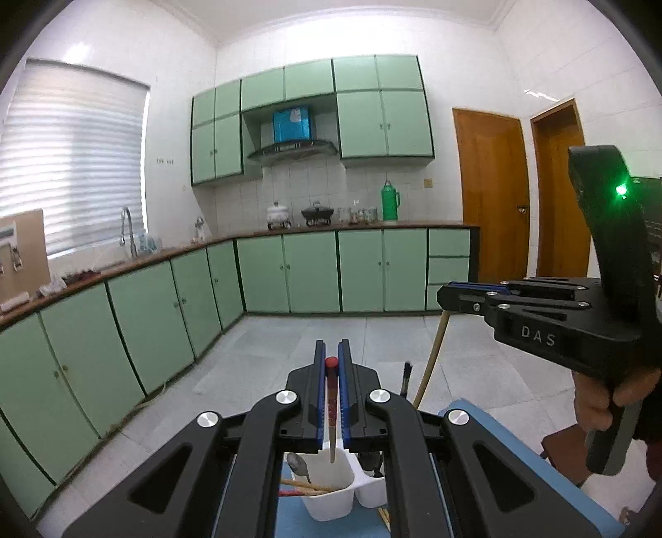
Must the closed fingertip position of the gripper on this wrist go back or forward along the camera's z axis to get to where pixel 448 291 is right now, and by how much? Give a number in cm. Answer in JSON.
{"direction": "forward", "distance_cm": 3.8}

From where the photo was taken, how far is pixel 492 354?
4.536 ft

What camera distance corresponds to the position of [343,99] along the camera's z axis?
5.748 feet

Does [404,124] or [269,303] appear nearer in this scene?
[404,124]

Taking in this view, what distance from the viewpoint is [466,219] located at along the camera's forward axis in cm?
228.5

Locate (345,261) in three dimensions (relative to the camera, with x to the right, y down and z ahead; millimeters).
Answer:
(116, -161, 2054)

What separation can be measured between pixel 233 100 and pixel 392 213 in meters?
1.888

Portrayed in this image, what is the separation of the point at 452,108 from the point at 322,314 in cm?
251.0

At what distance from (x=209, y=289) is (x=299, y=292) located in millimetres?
778

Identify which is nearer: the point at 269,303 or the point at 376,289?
the point at 376,289

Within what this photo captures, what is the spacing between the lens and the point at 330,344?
1.763 m

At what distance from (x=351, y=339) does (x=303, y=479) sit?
1.586 meters

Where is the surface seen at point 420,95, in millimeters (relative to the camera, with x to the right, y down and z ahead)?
(753, -1575, 1628)

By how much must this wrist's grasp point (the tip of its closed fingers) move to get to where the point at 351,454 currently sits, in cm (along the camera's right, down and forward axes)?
(2.6, 17.9, 13.0)

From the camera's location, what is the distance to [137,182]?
1496 mm

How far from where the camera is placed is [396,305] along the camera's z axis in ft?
6.842

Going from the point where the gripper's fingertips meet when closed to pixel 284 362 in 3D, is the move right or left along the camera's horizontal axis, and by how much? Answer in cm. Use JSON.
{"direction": "left", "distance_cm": 30.1}

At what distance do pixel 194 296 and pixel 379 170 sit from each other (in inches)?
78.46

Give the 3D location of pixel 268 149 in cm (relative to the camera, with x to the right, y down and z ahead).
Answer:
(-54.9, -115.7, 196.4)

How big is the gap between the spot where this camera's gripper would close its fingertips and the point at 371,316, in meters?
2.097

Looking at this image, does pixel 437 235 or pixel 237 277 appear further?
pixel 237 277

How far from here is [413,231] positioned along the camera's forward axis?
1887 millimetres

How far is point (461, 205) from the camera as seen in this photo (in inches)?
88.76

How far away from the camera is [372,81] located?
165.5cm

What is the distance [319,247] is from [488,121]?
2295 millimetres
